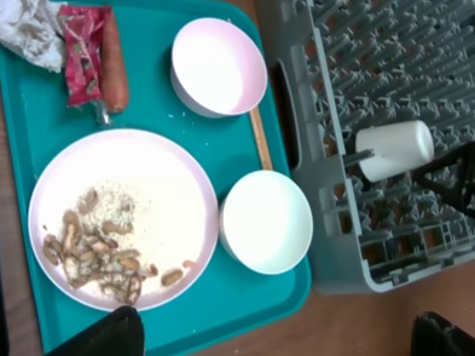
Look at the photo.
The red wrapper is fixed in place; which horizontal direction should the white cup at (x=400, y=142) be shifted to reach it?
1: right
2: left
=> 2: left
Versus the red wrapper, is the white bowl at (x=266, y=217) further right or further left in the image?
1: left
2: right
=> 2: right
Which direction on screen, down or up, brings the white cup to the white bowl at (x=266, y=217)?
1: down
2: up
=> 1: down
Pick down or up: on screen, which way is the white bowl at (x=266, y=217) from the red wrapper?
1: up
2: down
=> 2: down
